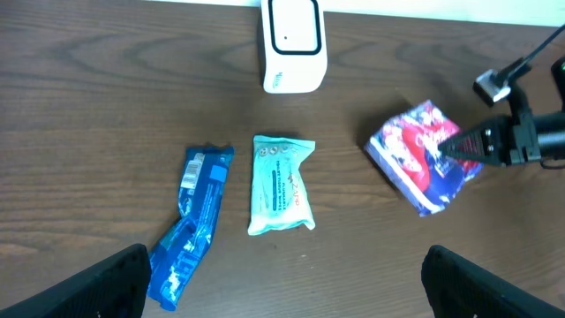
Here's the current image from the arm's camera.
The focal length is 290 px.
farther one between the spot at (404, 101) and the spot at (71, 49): The spot at (404, 101).
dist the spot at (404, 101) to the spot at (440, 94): 81 millimetres.
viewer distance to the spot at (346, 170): 422 millimetres.
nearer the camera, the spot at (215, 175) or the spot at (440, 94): The spot at (215, 175).
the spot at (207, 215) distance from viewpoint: 326 millimetres.
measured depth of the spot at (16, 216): 309 millimetres.
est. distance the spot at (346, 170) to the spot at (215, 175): 190 millimetres.
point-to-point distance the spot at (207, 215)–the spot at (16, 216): 205 millimetres.
